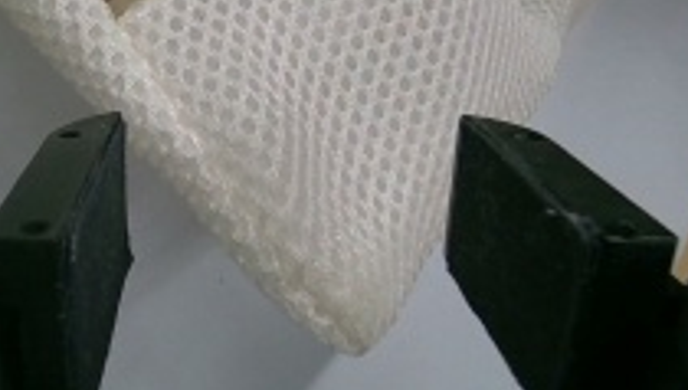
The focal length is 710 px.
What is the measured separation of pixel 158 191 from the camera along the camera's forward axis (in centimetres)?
17.4

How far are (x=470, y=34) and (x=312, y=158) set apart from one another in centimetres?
6.7

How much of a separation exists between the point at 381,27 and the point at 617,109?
0.132 metres

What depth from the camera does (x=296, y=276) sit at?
15.5 centimetres

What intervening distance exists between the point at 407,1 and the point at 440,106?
29 millimetres

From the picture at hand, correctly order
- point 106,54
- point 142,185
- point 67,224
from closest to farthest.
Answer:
point 67,224, point 106,54, point 142,185

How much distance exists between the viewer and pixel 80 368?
0.075 metres

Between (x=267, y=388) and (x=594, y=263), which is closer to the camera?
(x=594, y=263)

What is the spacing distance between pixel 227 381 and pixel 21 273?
0.348 ft

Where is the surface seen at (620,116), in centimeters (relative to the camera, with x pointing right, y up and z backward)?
(9.9, 2.9, -27.9)

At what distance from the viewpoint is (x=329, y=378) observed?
0.184 meters

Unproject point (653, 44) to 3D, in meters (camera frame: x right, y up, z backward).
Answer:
(0.121, 0.061, -0.305)

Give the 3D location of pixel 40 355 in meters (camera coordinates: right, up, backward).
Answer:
(-0.032, -0.017, -0.072)

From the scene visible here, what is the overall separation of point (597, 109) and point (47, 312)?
23.9 cm

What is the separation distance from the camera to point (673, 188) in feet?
0.924

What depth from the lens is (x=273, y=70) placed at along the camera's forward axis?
0.161 meters

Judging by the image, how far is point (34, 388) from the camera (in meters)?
0.073

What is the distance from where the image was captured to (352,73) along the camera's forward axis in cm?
17.6

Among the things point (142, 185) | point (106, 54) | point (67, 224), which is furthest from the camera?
point (142, 185)

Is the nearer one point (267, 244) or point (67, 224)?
point (67, 224)

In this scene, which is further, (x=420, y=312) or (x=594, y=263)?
(x=420, y=312)

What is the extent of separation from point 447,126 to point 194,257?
74 mm

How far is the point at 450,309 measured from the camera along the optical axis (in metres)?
0.211
